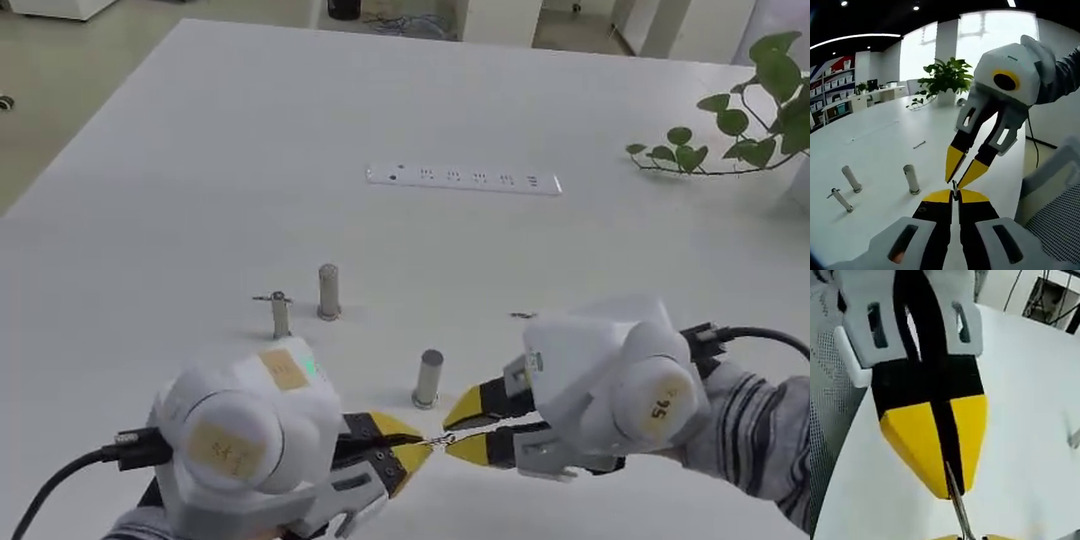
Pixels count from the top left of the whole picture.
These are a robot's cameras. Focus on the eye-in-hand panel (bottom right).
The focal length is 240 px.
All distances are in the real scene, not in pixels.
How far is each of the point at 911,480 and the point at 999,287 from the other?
6.518 feet

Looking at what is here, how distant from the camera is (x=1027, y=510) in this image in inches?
8.18

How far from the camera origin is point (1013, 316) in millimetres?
526

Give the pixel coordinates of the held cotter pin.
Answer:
[955,495]

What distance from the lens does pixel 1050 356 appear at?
0.429 metres

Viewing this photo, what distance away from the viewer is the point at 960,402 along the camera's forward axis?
0.377 ft

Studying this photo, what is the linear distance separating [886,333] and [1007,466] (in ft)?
0.619

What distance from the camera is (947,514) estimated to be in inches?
7.69

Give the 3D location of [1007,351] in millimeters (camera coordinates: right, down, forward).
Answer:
(106, -93, 401)

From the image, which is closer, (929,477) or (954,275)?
(929,477)

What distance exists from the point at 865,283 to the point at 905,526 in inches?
7.03

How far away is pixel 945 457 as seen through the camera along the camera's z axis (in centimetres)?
11.4

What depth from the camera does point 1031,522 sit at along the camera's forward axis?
20.0cm

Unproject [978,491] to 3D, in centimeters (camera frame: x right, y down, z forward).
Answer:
(3.1, 8.1, 21.6)

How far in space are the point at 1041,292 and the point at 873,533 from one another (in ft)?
7.933

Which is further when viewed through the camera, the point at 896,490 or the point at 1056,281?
the point at 1056,281

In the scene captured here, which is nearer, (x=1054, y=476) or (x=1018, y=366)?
(x=1054, y=476)

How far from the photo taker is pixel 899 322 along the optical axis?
0.114 meters
